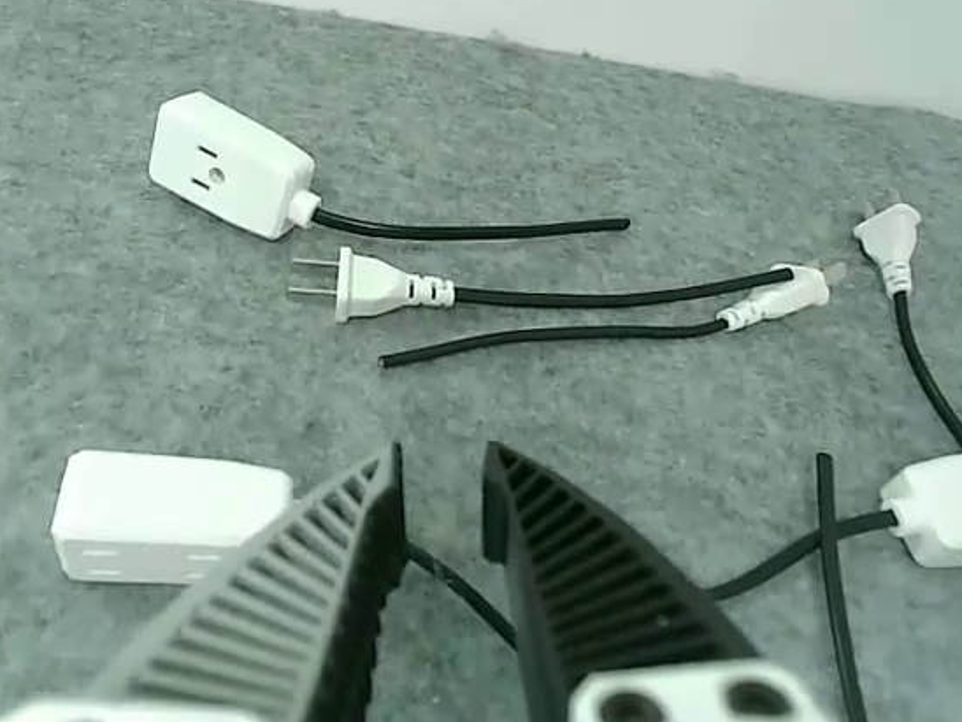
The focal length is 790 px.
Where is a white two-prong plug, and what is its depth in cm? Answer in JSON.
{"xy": [371, 288], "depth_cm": 25.4}
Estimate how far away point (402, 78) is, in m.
0.350
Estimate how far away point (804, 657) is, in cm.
22.0
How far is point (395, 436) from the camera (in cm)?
23.5
